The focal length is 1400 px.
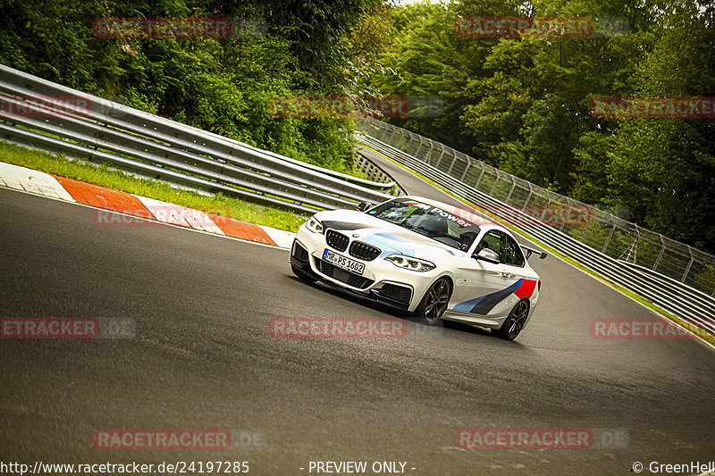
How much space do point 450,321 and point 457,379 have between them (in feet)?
26.1

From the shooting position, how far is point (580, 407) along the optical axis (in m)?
13.5

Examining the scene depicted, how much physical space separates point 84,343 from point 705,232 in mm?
68626

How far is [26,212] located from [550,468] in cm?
824

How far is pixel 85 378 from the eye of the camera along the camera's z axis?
7.91 metres

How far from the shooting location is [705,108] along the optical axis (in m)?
73.7

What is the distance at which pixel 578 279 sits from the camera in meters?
50.5

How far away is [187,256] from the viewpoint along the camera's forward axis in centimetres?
1648

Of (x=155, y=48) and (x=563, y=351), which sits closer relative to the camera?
(x=563, y=351)

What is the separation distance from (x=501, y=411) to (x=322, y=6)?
30673 millimetres

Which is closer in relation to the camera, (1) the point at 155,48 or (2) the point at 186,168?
(2) the point at 186,168

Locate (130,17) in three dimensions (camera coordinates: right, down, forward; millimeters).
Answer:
(-4941, -4814, 30453)

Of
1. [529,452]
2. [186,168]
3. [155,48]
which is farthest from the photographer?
[155,48]

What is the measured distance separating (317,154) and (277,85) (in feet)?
15.1

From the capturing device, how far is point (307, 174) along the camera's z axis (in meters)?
29.7

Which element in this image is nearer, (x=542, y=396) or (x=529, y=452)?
(x=529, y=452)

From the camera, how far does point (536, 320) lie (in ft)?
92.7

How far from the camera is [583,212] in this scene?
223 feet

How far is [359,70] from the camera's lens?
46.9m

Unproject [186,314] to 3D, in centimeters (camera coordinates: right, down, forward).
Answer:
(-140, 63, 1141)

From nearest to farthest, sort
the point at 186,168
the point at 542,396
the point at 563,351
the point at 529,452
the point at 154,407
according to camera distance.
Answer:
1. the point at 154,407
2. the point at 529,452
3. the point at 542,396
4. the point at 563,351
5. the point at 186,168

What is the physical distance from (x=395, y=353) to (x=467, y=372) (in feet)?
2.55

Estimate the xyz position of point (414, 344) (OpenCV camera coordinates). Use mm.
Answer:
(591, 1107, 14531)
